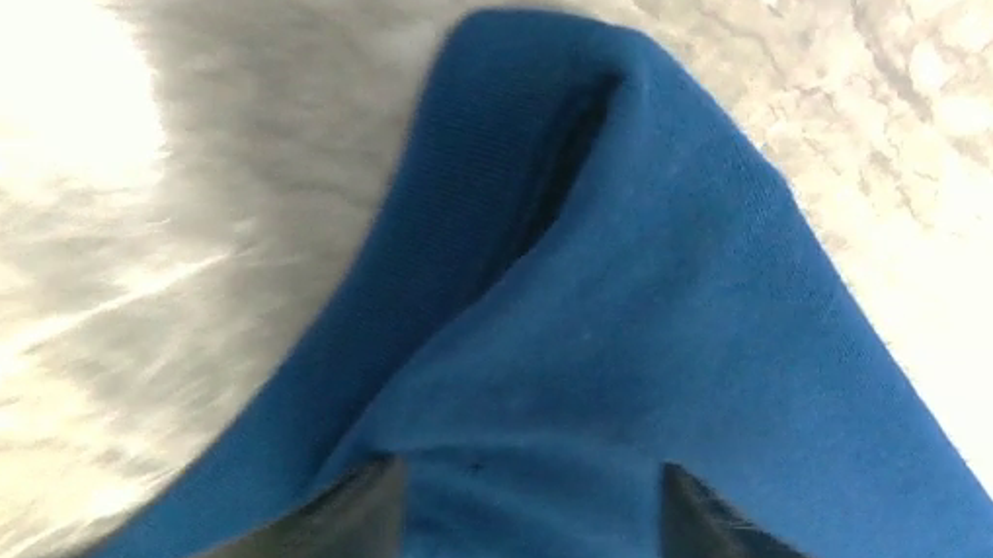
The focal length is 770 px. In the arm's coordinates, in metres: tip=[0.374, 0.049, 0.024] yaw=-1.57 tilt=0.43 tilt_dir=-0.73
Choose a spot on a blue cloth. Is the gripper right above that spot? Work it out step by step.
Blue cloth: at (592, 293)
Where the gripper would land: (518, 456)
Gap right in the picture ≈ 0.014 m
Gap up in the picture ≈ 0.034 m
Picture right, in the arm's axes = (cos(yaw), sin(yaw)) = (cos(-1.57), sin(-1.57)) = (0.001, -1.000)
Picture up, in the arm's axes = (-sin(yaw), cos(yaw)) = (1.000, 0.001)
Move = gap right * picture right + gap up * picture up = 0.014 * (0.001, -1.000) + 0.034 * (1.000, 0.001) = (0.034, -0.014) m
Goal = tip + move = (0.374, 0.049) + (0.034, -0.014) = (0.408, 0.035) m
Distance to move = sqrt(0.034^2 + (-0.014)^2) = 0.037 m
Lined up (within 0.02 m)? 0.037 >= 0.02, so no
